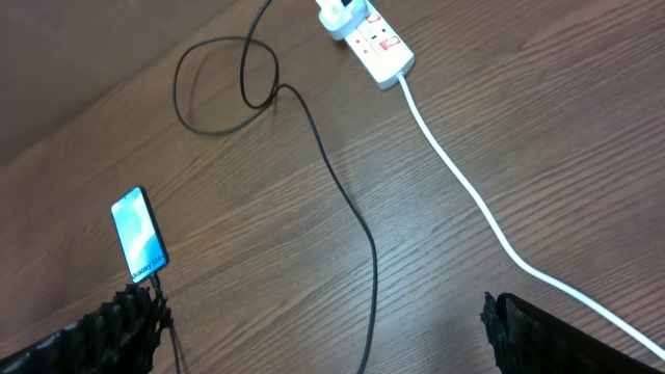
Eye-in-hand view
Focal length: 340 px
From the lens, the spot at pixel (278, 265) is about 0.490 m away.
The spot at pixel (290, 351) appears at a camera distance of 0.456 m.
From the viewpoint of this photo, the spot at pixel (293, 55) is 0.568 m away.
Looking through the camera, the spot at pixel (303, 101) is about 0.539 m away.
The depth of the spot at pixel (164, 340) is 0.520 m.
